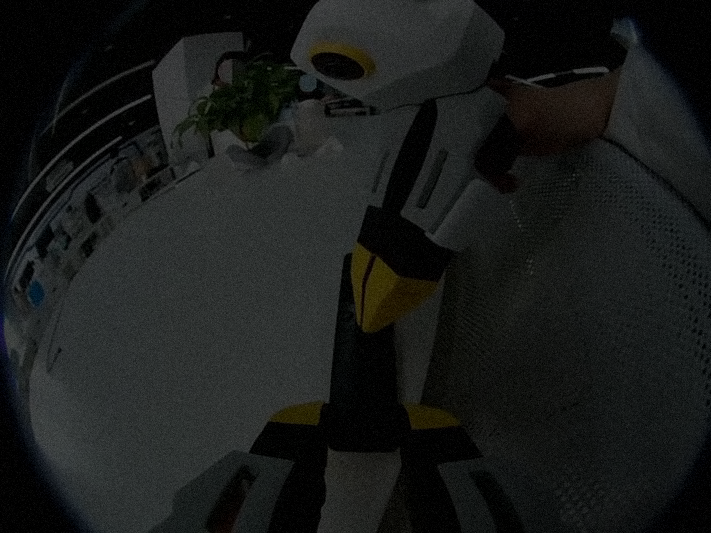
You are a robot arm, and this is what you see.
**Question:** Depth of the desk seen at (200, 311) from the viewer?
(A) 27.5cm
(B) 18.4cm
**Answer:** B

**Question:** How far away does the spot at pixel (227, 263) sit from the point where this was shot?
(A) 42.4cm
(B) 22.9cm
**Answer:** B

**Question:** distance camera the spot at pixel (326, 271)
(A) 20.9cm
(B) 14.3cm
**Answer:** A

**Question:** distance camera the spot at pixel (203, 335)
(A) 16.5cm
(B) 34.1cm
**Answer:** A

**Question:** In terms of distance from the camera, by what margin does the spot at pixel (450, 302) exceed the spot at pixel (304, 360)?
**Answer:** 2.5cm

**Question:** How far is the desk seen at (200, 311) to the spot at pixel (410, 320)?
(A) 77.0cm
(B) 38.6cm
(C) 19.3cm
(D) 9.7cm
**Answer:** C

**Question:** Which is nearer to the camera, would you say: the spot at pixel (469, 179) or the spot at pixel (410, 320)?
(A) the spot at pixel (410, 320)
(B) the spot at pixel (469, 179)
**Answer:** B

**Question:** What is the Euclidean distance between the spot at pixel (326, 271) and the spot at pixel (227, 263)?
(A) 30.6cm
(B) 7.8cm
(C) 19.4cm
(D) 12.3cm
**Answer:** D

